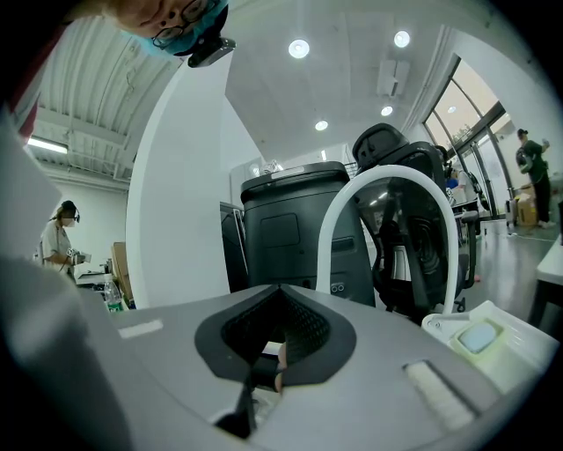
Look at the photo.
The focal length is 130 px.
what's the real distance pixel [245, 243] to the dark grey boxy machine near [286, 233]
0.213 m
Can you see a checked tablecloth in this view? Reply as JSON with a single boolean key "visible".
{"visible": false}
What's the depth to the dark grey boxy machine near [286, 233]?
0.527 m
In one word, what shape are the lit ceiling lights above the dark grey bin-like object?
Round
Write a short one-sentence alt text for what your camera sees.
A fisheye view from a gripper shows a bright indoor workspace with a white arch, a dark grey bin-like object and people in the background.
